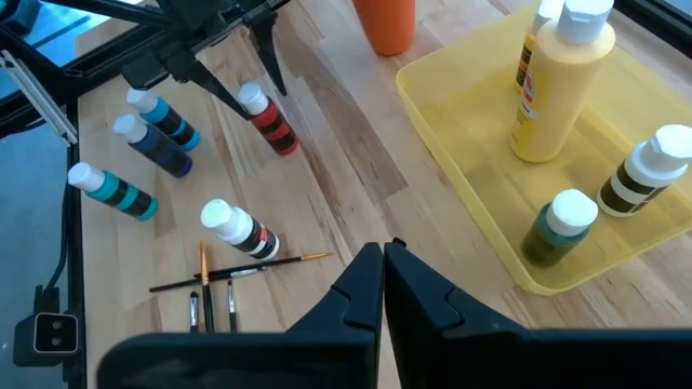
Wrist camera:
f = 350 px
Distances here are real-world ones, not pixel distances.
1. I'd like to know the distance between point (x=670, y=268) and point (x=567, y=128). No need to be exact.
roughly 14 cm
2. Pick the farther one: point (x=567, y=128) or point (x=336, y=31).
point (x=336, y=31)
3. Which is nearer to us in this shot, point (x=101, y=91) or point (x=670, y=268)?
point (x=670, y=268)
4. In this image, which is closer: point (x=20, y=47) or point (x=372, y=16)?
point (x=372, y=16)
